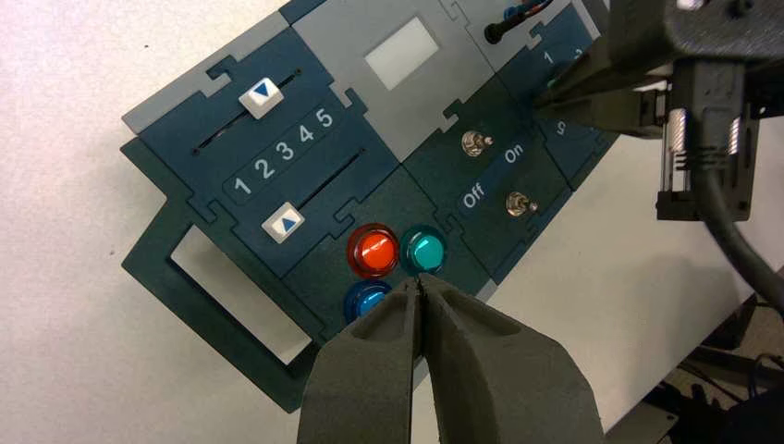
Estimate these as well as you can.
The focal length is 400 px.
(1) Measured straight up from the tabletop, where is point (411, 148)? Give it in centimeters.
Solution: Its height is 8.7 centimetres.
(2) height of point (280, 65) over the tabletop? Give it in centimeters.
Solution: It's 8.7 centimetres up.
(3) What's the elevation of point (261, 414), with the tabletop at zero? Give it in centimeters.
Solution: Its height is 0.0 centimetres.
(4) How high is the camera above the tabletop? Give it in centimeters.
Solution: It's 30.8 centimetres up.
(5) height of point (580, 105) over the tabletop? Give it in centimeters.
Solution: It's 13.7 centimetres up.
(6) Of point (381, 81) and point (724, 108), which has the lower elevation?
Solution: Point (381, 81) is lower.
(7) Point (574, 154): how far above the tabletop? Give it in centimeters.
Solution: Its height is 8.7 centimetres.
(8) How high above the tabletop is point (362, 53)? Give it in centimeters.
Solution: Its height is 8.6 centimetres.
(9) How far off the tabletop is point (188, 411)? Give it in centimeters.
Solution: Its height is 0.0 centimetres.
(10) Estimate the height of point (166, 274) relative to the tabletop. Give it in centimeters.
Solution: Its height is 8.8 centimetres.
